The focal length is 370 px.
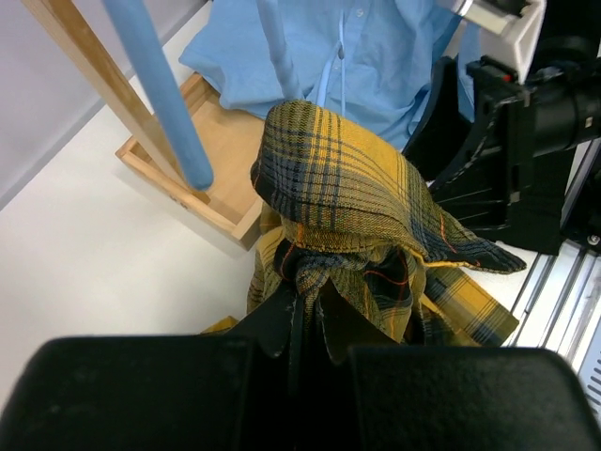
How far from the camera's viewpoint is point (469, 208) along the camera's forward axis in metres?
0.267

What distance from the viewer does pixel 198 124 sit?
0.593m

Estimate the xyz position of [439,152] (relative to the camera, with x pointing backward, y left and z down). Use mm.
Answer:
(-319, -117, -64)

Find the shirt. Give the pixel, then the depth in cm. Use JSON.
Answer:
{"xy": [339, 189], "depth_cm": 10.8}

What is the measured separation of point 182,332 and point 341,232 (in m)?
0.427

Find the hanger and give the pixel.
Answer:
(160, 89)

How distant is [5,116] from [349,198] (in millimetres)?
647

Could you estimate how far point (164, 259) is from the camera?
0.517 meters

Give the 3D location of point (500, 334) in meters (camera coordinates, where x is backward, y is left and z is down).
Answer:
(-0.438, -0.235, 0.130)

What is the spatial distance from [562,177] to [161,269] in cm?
57.7

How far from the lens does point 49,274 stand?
522mm

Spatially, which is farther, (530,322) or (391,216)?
(530,322)

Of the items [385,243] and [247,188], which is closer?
[385,243]

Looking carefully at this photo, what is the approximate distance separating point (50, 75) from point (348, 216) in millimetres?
651

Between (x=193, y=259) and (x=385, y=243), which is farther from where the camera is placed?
(x=193, y=259)

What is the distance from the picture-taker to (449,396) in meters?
0.031

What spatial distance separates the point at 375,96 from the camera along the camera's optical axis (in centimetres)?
54.0

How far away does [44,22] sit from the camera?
26.7 centimetres

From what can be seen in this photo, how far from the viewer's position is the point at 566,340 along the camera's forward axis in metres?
0.438
